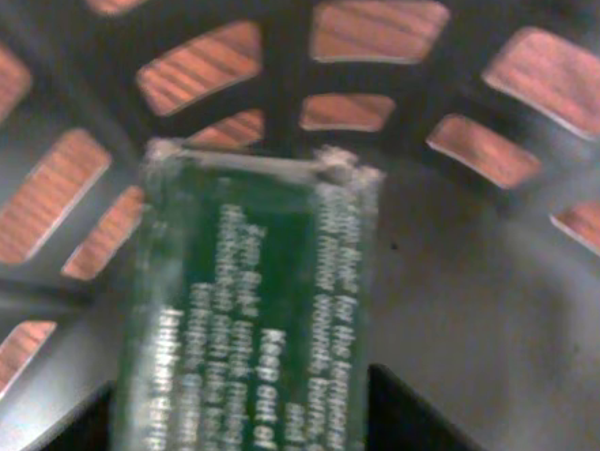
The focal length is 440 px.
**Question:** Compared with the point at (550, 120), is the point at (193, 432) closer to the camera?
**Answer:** Yes.

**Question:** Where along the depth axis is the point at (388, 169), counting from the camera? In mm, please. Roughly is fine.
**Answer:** 106mm.

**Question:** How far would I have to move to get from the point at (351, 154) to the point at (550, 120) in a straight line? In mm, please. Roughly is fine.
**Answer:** 40mm.

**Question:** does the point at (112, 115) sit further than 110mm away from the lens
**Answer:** No.

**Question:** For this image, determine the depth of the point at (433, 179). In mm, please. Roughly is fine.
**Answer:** 107mm.

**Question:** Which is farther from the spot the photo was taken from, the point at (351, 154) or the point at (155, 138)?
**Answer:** The point at (351, 154).

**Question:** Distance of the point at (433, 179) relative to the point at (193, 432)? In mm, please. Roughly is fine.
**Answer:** 82mm.

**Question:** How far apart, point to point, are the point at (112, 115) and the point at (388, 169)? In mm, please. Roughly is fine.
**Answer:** 67mm.

